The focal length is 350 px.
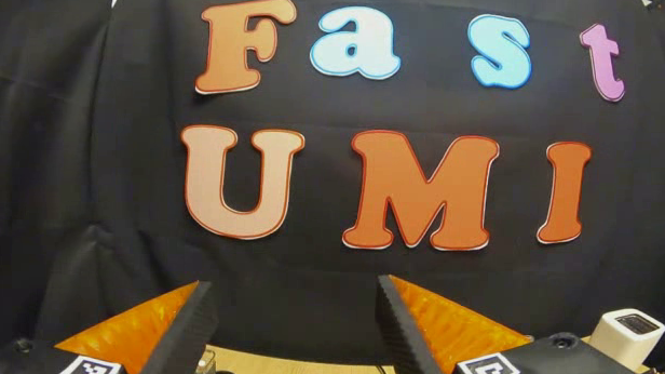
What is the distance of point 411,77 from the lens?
0.72m

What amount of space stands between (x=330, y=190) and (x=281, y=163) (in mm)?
129

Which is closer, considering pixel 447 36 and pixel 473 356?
pixel 473 356

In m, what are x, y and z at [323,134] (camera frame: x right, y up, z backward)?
(-0.019, 0.129, -0.737)

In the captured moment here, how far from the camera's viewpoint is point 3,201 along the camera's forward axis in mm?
469

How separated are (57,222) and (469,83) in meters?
1.04

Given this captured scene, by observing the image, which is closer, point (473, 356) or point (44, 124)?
point (473, 356)

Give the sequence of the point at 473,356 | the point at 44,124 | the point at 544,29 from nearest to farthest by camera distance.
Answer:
the point at 473,356, the point at 44,124, the point at 544,29

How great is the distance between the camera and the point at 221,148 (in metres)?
0.76

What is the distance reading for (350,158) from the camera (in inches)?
28.93

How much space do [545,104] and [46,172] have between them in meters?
1.20

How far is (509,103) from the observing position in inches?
27.28

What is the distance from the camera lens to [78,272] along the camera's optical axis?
0.67 m

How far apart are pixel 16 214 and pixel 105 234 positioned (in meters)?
0.28

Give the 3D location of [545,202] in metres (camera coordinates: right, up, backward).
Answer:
(0.501, -0.066, -0.695)

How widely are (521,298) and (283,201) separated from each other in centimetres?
65.1

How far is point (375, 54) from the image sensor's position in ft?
2.38

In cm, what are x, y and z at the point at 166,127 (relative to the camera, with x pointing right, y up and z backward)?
(-41.7, 16.1, -77.7)

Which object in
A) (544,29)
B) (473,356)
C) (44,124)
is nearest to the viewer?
(473,356)

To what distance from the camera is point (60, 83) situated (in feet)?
2.08

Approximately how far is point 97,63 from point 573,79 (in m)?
1.33

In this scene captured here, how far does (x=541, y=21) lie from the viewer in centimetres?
68.4
